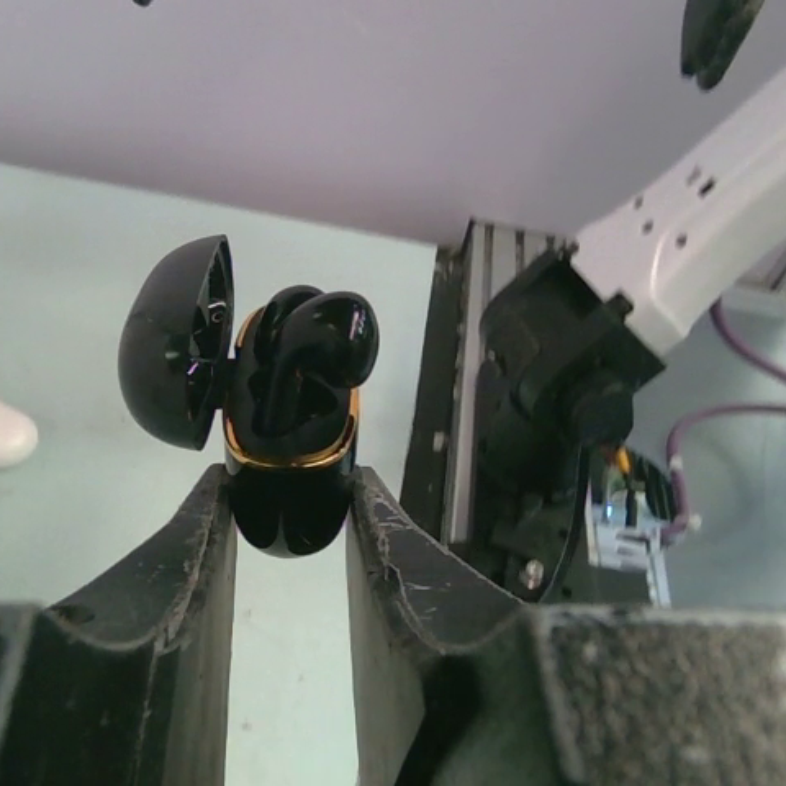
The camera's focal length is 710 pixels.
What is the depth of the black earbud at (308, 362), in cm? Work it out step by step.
Actual size ≈ 1.7 cm
Opposite edges: (265, 361), (371, 365)
Size in the image = √((371 - 265)² + (365 - 361)²) = 106 px
Distance from the camera = focal length · actual size / size in the image = 710 · 1.7 / 106 = 11.4 cm
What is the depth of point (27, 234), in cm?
61.0
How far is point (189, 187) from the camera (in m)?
0.727
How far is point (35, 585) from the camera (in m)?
0.378
